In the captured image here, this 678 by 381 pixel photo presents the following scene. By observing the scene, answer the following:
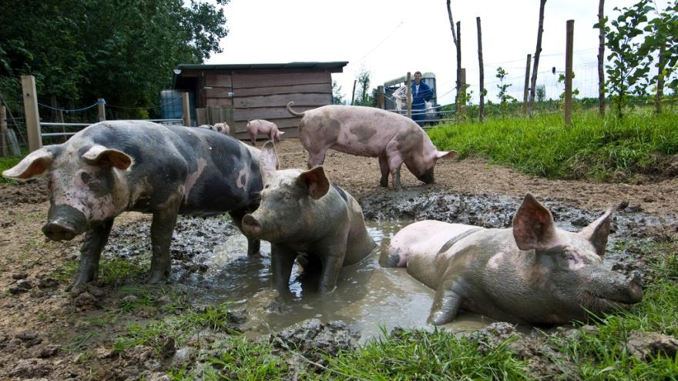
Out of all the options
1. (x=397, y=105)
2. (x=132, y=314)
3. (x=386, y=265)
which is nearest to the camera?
(x=132, y=314)

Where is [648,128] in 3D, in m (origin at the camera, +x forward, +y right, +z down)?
(6.80, 4.15, -0.84)

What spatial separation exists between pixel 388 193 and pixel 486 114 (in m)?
9.92

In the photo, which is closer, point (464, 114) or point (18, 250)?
point (18, 250)

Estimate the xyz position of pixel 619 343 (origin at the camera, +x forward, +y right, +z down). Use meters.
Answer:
(2.07, 1.15, 0.63)

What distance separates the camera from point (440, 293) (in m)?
2.97

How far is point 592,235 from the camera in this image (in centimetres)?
268

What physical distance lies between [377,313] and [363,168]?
7.04 m

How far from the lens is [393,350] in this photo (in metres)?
2.16

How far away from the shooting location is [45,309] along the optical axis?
3074 mm

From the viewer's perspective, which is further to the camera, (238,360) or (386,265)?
(386,265)

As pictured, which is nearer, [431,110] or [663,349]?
[663,349]

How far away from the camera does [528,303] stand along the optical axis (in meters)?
2.62

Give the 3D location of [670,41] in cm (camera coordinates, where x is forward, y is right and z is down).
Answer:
(396, 260, -117)

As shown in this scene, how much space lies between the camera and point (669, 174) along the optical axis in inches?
242

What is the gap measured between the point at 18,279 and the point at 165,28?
2285 cm

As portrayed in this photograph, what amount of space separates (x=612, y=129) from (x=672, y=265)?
4.63 meters

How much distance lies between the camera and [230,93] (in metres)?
16.5

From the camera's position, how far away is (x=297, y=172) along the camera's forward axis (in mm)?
3428

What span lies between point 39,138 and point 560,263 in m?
8.07

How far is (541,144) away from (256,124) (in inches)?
373

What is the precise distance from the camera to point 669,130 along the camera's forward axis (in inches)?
259

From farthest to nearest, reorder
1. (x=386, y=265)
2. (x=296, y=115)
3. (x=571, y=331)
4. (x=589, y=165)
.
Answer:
(x=296, y=115) > (x=589, y=165) > (x=386, y=265) > (x=571, y=331)
